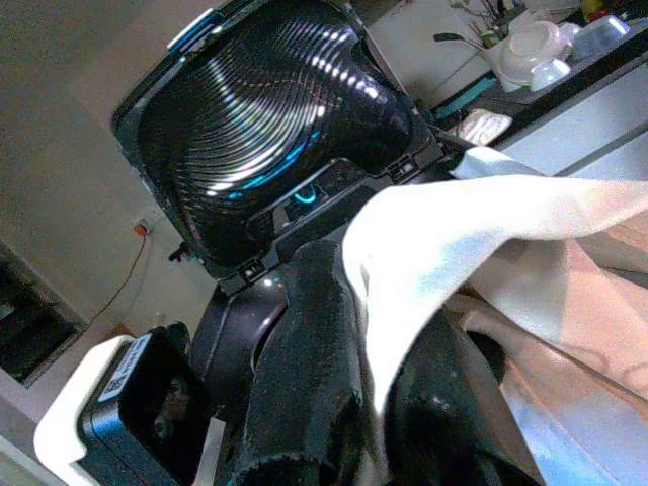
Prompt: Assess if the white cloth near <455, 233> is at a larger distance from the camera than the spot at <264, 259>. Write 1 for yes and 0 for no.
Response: 0

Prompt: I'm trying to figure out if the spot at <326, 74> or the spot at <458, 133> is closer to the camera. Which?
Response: The spot at <326, 74> is in front.

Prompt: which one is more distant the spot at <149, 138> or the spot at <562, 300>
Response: The spot at <149, 138>.

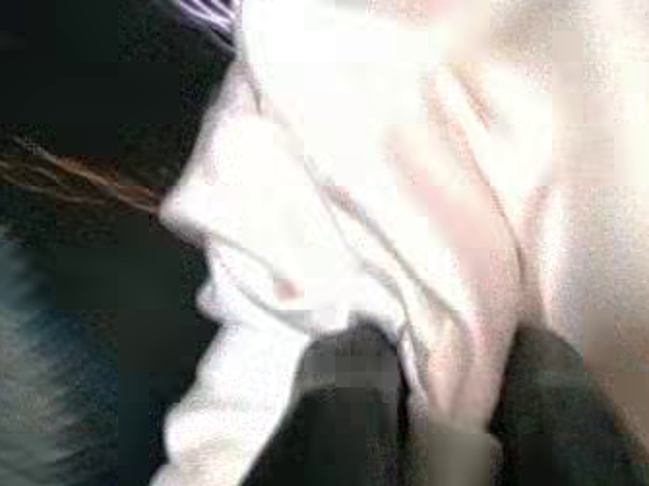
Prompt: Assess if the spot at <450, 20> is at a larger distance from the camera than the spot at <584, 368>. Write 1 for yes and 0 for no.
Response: 1

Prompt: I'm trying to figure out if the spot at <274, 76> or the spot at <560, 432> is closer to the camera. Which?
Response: The spot at <560, 432> is in front.

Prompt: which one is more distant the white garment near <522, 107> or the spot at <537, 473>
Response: The white garment near <522, 107>.

